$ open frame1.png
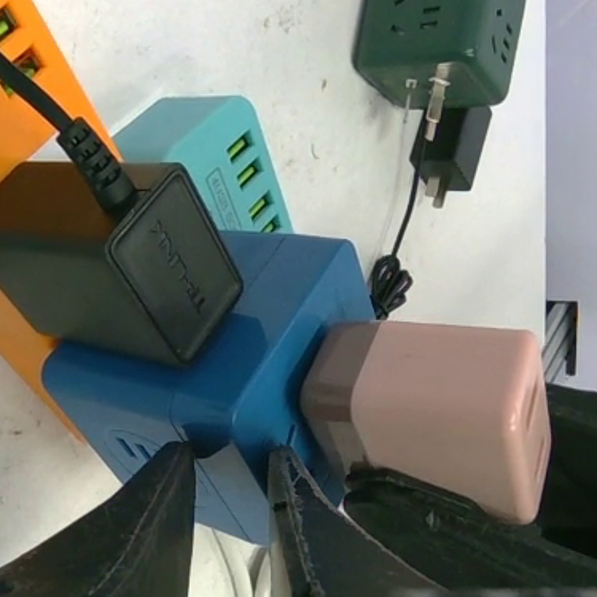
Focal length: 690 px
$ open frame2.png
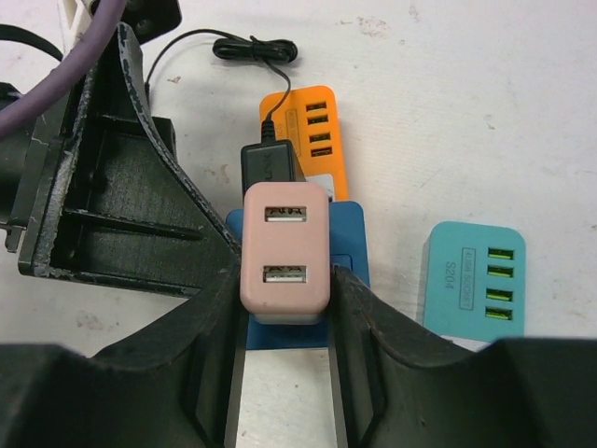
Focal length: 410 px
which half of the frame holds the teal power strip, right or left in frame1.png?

left

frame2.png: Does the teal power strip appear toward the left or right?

right

